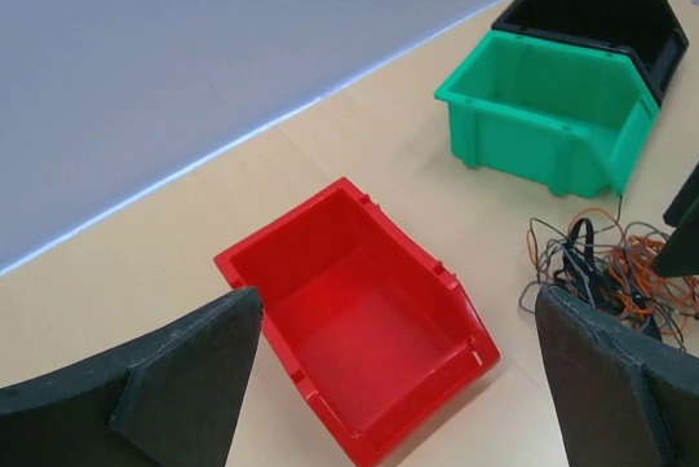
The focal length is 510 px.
The span of the green bin at pixel <514, 127> from edge to edge is 13.3 cm.
In real life, the green bin at pixel <514, 127> is about 19.7 cm long.
When the black bin at pixel <629, 21> and the green bin at pixel <514, 127> are compared by camera distance, the farther is the black bin.
